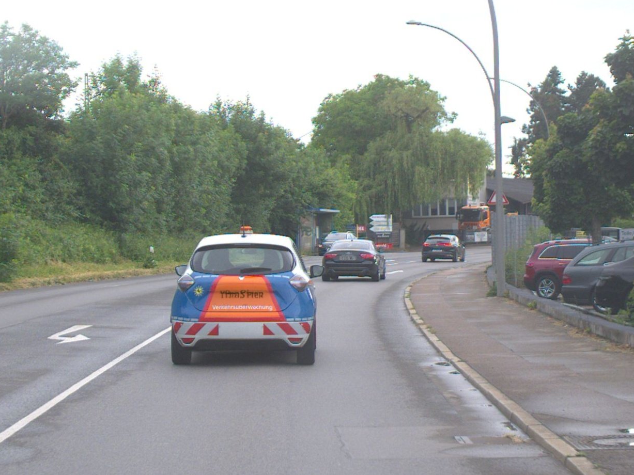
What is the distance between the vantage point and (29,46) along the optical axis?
6322 centimetres

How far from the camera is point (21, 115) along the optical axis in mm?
64935

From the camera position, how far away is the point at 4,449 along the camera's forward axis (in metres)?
12.2

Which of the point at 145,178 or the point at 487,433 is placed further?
the point at 145,178

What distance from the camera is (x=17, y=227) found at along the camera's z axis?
55565 mm

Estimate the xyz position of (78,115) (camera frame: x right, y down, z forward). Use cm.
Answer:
(-889, -450, 6571)

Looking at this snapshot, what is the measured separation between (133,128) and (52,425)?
2261 inches

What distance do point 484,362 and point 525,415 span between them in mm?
5426

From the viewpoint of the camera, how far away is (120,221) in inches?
2807

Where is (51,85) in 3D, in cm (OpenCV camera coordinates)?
(-962, -546, 6403)

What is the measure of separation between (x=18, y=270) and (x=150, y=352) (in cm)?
2674

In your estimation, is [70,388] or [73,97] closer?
[70,388]

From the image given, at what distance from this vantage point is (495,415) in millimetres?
14944

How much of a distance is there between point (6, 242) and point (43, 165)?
10.3 meters

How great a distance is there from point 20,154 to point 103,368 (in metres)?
45.2

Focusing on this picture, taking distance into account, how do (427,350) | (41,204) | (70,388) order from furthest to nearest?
(41,204), (427,350), (70,388)

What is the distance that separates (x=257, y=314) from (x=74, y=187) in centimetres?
4640

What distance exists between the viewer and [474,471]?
11.3m

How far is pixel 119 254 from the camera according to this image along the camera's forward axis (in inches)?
2616

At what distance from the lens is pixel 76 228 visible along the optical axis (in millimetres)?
63249

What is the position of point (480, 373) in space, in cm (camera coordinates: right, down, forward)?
(172, 142, 1868)

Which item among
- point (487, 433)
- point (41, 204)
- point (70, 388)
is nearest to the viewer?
point (487, 433)

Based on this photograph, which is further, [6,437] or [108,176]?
[108,176]
